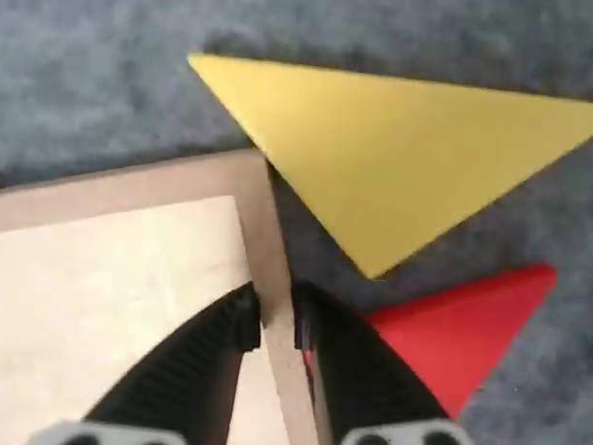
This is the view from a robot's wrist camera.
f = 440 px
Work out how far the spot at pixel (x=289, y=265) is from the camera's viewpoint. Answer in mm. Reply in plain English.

The depth at the spot at pixel (x=289, y=265) is 122 millimeters.

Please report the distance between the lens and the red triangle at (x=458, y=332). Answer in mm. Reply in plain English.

The red triangle at (x=458, y=332) lies at roughly 118 millimeters from the camera.

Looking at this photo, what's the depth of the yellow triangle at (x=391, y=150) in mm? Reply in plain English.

From the viewpoint of this photo, the yellow triangle at (x=391, y=150) is 96 millimeters away.

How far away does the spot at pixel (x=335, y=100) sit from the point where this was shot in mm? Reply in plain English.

The spot at pixel (x=335, y=100) sits 95 millimeters from the camera.

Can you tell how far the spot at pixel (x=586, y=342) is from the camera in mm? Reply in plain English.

The distance between the camera and the spot at pixel (x=586, y=342) comes out to 123 millimeters.

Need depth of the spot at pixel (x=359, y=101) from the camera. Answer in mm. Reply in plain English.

In this image, the depth of the spot at pixel (x=359, y=101) is roughly 94 millimeters.

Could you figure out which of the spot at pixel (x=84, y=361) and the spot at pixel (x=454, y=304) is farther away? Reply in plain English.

Of the two, the spot at pixel (x=84, y=361) and the spot at pixel (x=454, y=304), the farther is the spot at pixel (x=84, y=361).

